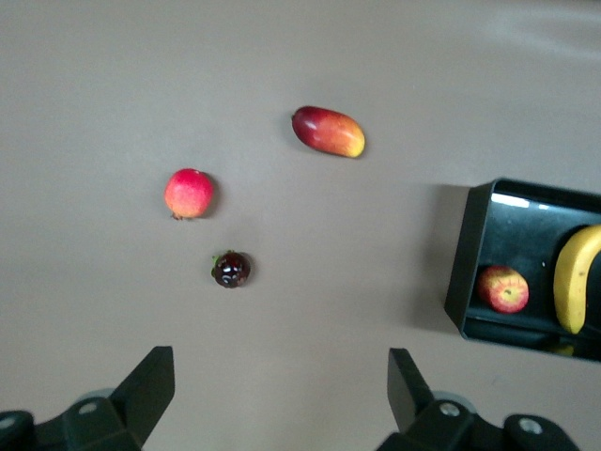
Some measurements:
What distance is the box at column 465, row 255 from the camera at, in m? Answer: Around 0.575 meters
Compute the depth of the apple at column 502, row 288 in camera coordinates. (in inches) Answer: Around 21.9 inches
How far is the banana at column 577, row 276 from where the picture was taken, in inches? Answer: Around 22.5 inches
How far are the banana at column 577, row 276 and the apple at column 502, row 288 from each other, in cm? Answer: Around 13.1 centimeters
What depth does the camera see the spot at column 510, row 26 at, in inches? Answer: Around 23.0 inches
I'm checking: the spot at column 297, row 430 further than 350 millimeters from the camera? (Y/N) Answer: Y
